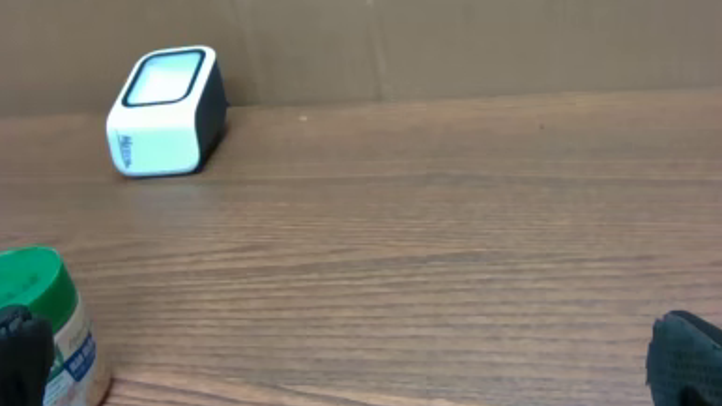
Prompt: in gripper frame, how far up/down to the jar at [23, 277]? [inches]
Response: Go 5.3 inches down.

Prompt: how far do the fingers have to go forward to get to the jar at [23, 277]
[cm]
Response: About 17.6 centimetres along the axis.

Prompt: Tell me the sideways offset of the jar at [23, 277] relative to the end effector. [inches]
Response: That's 6.9 inches to the left.

